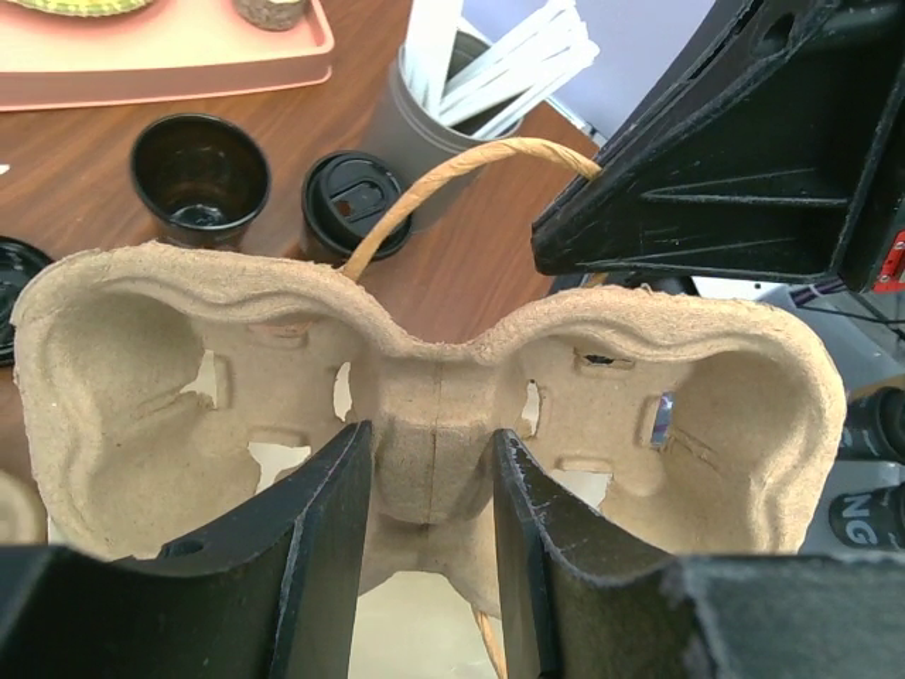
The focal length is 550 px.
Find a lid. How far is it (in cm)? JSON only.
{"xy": [23, 260], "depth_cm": 37.5}
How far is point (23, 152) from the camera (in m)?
0.420
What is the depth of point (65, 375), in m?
0.140
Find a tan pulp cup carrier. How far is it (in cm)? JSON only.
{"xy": [139, 459], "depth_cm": 15.6}
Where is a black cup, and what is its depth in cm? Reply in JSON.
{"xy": [200, 170], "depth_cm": 43.1}
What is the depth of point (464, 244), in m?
0.572
